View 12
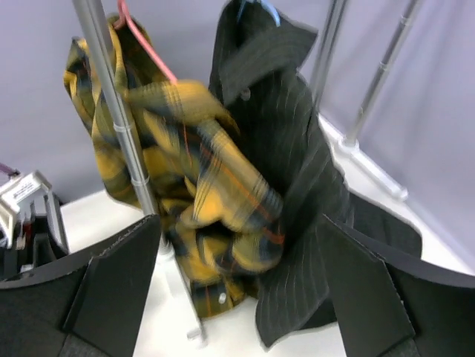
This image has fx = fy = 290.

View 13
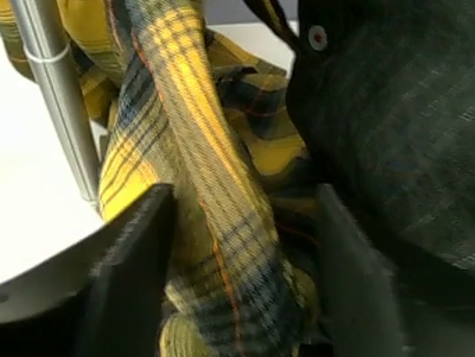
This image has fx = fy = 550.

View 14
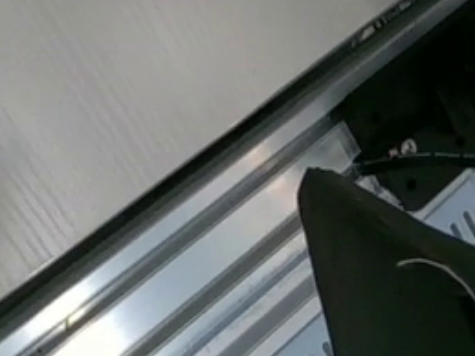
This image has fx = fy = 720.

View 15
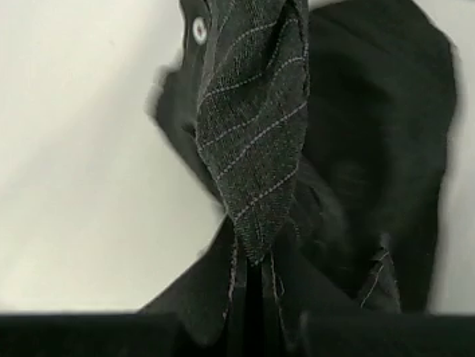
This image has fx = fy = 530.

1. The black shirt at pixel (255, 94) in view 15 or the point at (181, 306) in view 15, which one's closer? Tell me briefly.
The point at (181, 306) in view 15 is nearer.
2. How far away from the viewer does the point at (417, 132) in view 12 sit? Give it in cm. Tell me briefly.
It's roughly 60.1 cm from the lens.
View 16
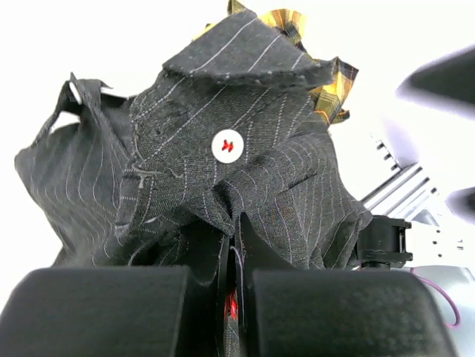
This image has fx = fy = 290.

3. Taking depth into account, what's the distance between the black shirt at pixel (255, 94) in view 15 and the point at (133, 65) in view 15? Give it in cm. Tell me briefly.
Approximately 53.3 cm.
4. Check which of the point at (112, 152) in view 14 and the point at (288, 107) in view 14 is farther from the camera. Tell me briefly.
The point at (288, 107) in view 14 is further.
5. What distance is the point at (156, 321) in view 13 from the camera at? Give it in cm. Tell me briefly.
It's roughly 12.7 cm from the lens.
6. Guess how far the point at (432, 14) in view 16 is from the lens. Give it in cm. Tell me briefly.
That's 53.3 cm.
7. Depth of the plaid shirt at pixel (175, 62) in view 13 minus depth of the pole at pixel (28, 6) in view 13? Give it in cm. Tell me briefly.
Looks like -12.7 cm.
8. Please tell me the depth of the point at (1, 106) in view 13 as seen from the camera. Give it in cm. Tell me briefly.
Maybe 56.0 cm.
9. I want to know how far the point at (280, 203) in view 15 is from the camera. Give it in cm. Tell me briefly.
Estimated at 11.2 cm.
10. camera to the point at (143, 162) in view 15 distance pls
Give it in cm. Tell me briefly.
It's 56.5 cm away.
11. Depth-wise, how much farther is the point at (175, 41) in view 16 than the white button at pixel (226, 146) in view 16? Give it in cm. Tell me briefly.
46.6 cm.
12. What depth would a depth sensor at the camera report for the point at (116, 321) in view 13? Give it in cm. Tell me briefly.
Its depth is about 9.2 cm.
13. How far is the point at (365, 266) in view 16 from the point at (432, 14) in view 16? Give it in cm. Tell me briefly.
It's about 48.0 cm.
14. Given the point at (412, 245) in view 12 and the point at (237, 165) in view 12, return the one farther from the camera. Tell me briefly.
The point at (412, 245) in view 12 is deeper.
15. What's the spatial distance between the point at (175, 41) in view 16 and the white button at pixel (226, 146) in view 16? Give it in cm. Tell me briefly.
I'd say 55.3 cm.
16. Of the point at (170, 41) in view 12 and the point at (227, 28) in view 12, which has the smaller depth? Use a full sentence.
It looks like the point at (227, 28) in view 12 is nearer.
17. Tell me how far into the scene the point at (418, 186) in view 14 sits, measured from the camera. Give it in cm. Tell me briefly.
Close to 38.8 cm.
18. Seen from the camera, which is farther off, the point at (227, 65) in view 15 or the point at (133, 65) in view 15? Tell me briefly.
The more distant is the point at (133, 65) in view 15.
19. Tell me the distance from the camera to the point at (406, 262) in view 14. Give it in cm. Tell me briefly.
Its depth is about 10.4 cm.
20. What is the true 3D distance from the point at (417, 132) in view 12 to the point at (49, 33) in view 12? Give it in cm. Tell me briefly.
Looks like 69.0 cm.
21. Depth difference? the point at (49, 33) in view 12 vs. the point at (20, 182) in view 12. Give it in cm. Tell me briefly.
14.6 cm farther.
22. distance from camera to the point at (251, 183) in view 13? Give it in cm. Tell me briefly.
12.5 cm or so.
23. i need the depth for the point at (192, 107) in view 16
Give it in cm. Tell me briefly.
Approximately 11.8 cm.
